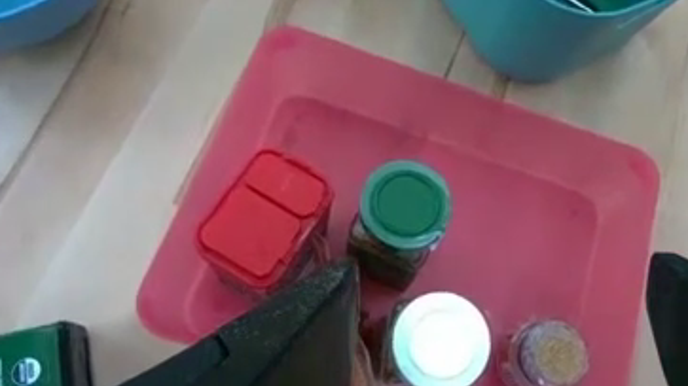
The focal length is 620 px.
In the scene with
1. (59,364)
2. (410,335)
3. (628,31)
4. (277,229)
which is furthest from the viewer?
(628,31)

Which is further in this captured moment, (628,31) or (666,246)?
(666,246)

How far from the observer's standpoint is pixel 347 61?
0.38 m

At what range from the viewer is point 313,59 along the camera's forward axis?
0.38 m

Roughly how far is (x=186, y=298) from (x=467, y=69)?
0.24 metres

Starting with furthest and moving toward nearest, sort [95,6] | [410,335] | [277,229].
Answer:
[95,6], [277,229], [410,335]

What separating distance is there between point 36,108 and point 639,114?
41.2 cm

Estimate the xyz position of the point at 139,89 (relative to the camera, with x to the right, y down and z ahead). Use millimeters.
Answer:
(-129, -67, 422)

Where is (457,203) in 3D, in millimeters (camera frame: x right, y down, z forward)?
(76, 7, 405)

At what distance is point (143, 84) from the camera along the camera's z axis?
16.66 inches

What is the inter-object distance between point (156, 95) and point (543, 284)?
0.920ft

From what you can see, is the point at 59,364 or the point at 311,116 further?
the point at 311,116

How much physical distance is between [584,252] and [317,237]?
18.9 cm

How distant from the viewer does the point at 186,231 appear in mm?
339

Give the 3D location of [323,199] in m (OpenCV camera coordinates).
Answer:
(-0.009, 0.003, 0.319)

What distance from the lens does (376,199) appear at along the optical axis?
0.956 ft

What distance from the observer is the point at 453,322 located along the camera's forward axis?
0.900 feet

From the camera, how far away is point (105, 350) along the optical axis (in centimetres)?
37.1

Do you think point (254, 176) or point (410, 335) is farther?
point (254, 176)

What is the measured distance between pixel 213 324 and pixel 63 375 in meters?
0.08

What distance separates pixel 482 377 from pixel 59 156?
291mm

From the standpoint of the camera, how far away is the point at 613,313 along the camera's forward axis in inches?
13.95

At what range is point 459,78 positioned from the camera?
0.43 meters
